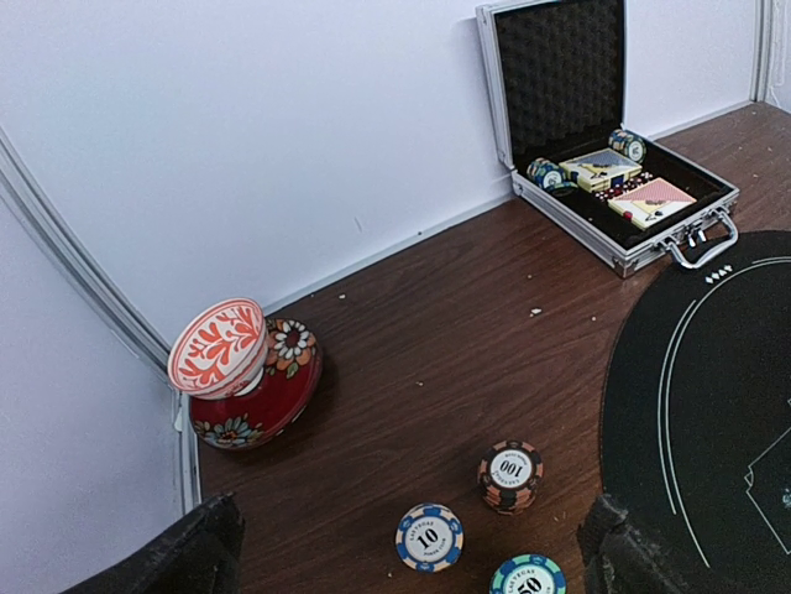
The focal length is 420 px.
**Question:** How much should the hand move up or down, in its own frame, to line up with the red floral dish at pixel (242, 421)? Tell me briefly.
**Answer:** You'd move 16.7 centimeters down.

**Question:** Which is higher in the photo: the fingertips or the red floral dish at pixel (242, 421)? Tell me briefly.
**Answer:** The red floral dish at pixel (242, 421) is higher in the photo.

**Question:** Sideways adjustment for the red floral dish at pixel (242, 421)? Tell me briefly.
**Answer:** About 16.3 centimeters left.

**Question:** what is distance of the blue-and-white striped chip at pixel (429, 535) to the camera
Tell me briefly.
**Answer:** Somewhere near 21.9 centimeters.

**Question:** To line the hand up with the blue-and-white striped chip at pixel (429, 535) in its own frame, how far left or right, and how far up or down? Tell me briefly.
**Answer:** Shift 1.1 centimeters right and 12.4 centimeters down.

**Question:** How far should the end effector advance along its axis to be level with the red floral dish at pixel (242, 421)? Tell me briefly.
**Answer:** 23.2 centimeters from the fingertips.

